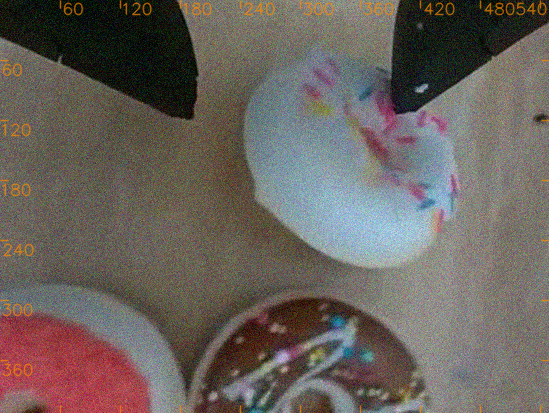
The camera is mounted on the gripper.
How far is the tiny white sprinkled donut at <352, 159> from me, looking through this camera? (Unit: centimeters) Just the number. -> 9.7
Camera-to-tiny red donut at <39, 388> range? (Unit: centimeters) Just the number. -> 8.6
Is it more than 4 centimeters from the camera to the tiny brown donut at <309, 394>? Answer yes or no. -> Yes
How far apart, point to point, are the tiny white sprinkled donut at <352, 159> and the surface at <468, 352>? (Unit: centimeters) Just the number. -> 5.8
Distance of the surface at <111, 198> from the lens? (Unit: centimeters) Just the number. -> 11.3
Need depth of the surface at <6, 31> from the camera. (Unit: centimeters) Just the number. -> 7.1
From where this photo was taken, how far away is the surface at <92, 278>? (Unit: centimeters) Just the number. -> 10.8
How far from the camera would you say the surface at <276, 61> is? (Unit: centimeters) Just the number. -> 12.5
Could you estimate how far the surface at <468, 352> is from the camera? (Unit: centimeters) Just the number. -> 11.3
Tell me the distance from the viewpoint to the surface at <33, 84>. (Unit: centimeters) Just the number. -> 11.6
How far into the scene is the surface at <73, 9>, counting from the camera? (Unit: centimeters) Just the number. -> 6.8
